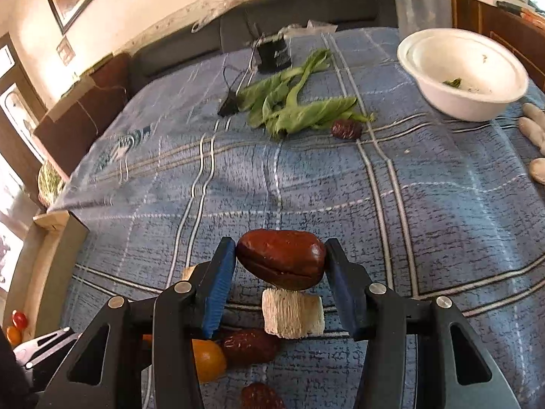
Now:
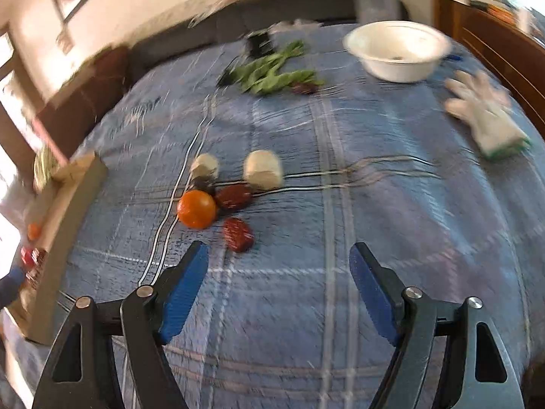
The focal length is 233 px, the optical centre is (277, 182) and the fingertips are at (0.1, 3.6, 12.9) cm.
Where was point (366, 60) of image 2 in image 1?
[426, 86]
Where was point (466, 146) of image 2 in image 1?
out of view
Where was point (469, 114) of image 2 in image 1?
out of view
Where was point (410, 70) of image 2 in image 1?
[489, 108]
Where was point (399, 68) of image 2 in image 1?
[477, 106]
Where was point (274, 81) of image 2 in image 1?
[299, 116]
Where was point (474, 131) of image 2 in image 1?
out of view
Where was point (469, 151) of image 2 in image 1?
out of view
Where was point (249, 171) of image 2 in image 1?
[276, 313]
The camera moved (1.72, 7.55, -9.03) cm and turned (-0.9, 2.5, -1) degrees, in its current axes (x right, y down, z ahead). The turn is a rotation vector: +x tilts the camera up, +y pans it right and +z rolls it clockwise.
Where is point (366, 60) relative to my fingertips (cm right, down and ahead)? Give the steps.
Same point in image 1: (426, 86)
Lens distortion: too large to triangulate
Depth ≈ 26.0 cm
Right of the camera ≈ 11.8 cm
Down from the camera ≈ -16.1 cm
From the fingertips = (right, down, depth) - fingertips = (11.8, -16.1, 26.0) - (0.1, 3.6, 12.9) = (11.7, -19.7, 13.1) cm
Between the fingers? no
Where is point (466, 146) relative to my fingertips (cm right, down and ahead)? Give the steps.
Same point in image 1: out of view, so can't triangulate
Depth ≈ 16.3 cm
Right of the camera ≈ 17.7 cm
Down from the camera ≈ -3.4 cm
From the fingertips = (right, down, depth) - fingertips = (17.7, -3.4, 16.3) - (0.1, 3.6, 12.9) = (17.6, -7.0, 3.4) cm
Between the fingers? no
